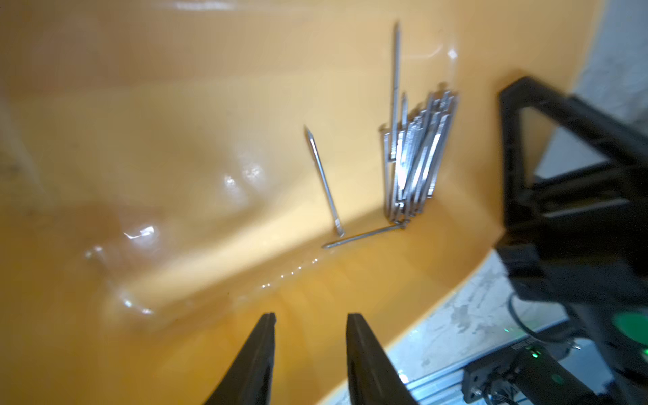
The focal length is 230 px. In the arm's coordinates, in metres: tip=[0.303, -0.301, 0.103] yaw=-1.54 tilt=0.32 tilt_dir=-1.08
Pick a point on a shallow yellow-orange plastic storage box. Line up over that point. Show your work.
Shallow yellow-orange plastic storage box: pixel (167, 222)
Spot straight below the gripper: (287, 240)
Gap right in the image ≈ -0.067 m
Gap up in the image ≈ 0.026 m
Image right, in the arm's axes = (cos(yaw), sin(yaw)) = (cos(-1.54), sin(-1.54)) = (0.031, -1.000)
Image up, in the arm's axes = (-sin(yaw), cos(yaw)) = (1.000, 0.031)
Move = gap right × image right + gap up × image up = -0.067 × (0.031, -1.000) + 0.026 × (1.000, 0.031) = (0.024, 0.068) m
Goal = tip + move = (0.303, -0.301) + (0.024, 0.068) = (0.327, -0.233) m
Distance to move = √(0.024² + 0.068²) = 0.072 m
Lined up to begin with (within 0.02 m)? 0.072 ≥ 0.02, so no
